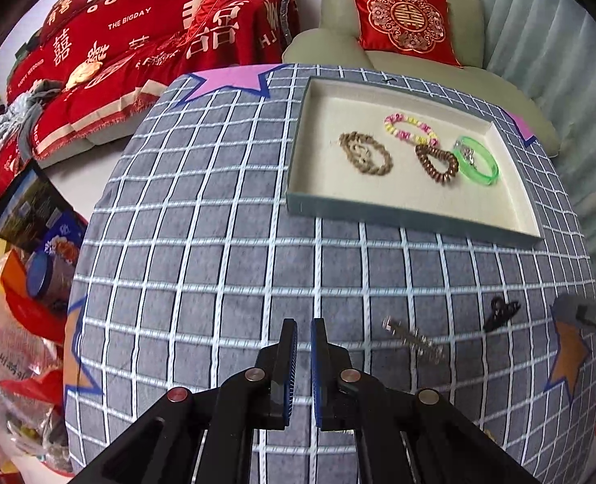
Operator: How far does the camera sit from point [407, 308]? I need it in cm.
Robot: About 18.8 cm
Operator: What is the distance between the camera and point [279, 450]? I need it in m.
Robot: About 0.140 m
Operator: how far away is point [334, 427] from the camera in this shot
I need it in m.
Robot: About 0.056 m
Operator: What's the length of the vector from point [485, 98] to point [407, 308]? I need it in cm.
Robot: About 81.8 cm
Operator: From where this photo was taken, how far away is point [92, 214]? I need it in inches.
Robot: About 9.2 in
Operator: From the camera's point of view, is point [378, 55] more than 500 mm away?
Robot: Yep
